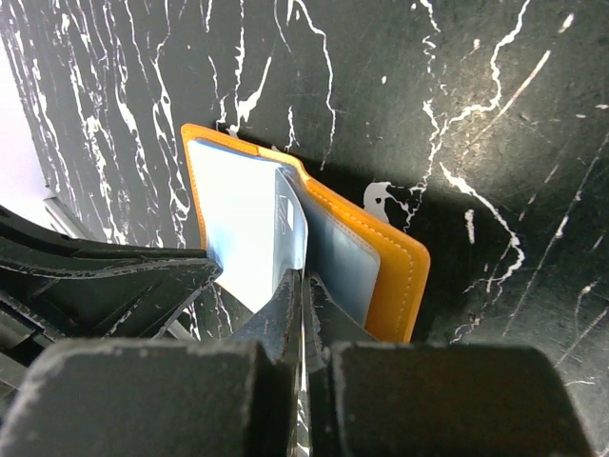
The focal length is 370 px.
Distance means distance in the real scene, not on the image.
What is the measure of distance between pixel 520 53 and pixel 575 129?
0.077ft

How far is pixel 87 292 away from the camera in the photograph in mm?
185

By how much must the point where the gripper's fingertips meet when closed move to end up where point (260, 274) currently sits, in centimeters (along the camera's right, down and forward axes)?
(-2.3, 0.3, 4.7)

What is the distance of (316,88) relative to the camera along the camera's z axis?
0.141 meters

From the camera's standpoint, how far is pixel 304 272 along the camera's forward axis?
143 mm

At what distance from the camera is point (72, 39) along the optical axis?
0.952 feet

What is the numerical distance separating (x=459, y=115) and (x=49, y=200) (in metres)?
0.629

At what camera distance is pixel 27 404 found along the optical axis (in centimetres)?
3.1

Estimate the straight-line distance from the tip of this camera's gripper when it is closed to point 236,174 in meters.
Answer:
0.065

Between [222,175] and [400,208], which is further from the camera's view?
[222,175]

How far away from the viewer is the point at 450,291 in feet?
0.427

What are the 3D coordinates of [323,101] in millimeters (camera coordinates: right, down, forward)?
(6, -50, 141)

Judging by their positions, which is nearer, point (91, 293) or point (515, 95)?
point (515, 95)

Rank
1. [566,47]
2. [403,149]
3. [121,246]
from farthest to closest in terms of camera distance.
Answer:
[121,246]
[403,149]
[566,47]

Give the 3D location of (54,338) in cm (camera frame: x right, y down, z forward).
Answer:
(-12.2, 5.1, 17.7)

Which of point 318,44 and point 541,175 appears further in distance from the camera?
point 318,44

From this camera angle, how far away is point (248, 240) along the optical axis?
0.192 meters

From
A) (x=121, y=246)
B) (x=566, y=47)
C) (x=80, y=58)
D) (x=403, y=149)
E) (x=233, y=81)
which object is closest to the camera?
(x=566, y=47)

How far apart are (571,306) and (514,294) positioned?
0.049ft

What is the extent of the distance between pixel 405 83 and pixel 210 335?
0.797 feet

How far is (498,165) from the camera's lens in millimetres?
106

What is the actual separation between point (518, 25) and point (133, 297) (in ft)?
0.659

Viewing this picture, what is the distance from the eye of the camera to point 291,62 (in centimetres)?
14.6

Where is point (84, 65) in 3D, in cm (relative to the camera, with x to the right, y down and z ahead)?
(-17.6, -13.2, 29.0)

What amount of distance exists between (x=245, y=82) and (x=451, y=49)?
9.6cm

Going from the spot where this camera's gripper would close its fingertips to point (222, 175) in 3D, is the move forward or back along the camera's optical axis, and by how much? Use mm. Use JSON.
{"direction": "forward", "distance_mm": 37}

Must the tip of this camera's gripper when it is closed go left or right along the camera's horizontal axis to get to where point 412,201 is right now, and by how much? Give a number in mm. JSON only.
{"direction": "right", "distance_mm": 38}
